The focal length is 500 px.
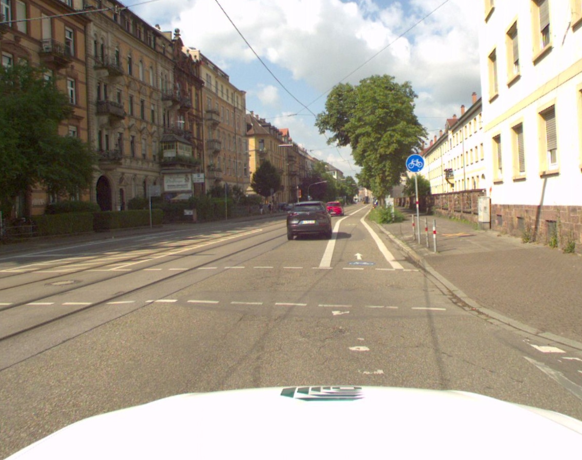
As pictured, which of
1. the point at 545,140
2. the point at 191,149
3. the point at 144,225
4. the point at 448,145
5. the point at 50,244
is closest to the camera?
the point at 545,140

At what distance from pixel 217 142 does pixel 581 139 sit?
190 ft

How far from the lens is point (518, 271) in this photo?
9.39 m

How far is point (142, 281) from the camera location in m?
10.6

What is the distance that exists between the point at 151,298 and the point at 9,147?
19.2 m

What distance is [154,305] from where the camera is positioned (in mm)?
7554

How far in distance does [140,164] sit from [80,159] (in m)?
21.6

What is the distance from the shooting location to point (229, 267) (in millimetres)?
11883

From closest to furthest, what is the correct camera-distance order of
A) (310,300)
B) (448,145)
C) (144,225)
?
(310,300) < (144,225) < (448,145)

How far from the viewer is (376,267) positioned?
1137cm

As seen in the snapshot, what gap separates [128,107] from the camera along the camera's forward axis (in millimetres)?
44527

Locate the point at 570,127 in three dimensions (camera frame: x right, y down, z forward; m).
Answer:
(6.28, -2.26, 10.72)

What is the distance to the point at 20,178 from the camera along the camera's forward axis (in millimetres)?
25235

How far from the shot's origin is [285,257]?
1354 cm

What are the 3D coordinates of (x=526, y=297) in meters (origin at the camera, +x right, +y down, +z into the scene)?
(3.55, 0.98, 7.38)

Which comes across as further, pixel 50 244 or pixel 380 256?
pixel 50 244

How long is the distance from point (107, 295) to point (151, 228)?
89.6 feet

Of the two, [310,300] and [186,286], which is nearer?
[310,300]

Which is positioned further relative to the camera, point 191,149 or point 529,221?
point 191,149

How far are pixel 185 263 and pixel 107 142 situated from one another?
3160cm

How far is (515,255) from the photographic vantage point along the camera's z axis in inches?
439

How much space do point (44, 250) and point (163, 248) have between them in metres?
5.88

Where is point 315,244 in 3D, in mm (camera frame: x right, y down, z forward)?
(905, 471, 17434)
